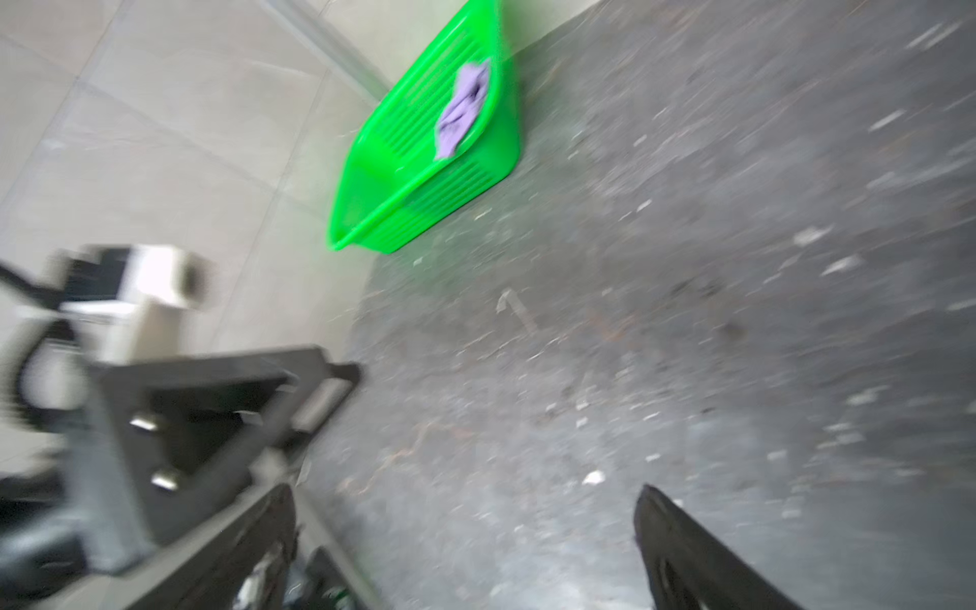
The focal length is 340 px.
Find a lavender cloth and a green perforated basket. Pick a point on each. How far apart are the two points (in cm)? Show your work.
Lavender cloth: at (462, 111), depth ~ 37.7 cm
Green perforated basket: at (412, 204), depth ~ 45.5 cm
Offset across the image ~ 10.2 cm
Depth offset = 45.5 - 37.7 = 7.8 cm
Distance = sqrt(offset across the image**2 + depth offset**2) = sqrt(10.2**2 + 7.8**2) = 12.8 cm
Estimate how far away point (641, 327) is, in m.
0.267
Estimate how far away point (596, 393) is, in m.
0.276
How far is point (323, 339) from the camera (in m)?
0.664
